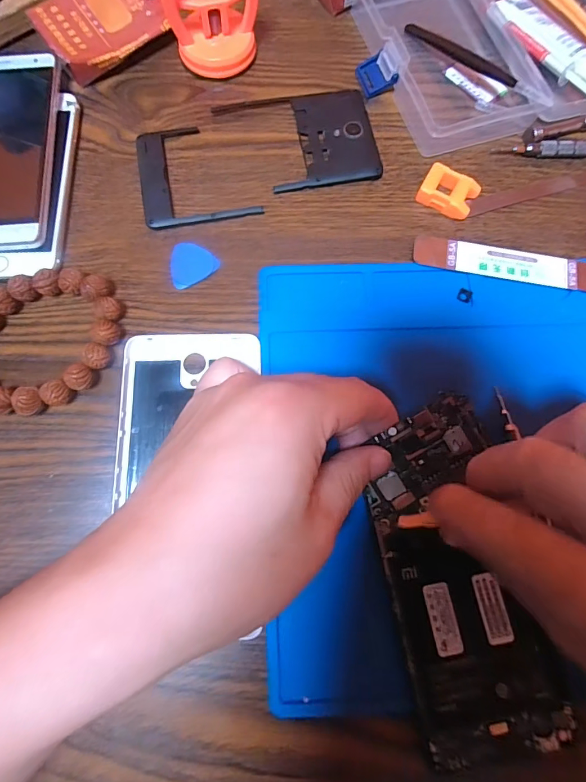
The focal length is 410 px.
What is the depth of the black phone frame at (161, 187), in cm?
26.6
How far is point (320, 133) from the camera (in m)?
0.271
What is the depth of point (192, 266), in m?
0.247
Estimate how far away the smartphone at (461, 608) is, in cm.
19.7
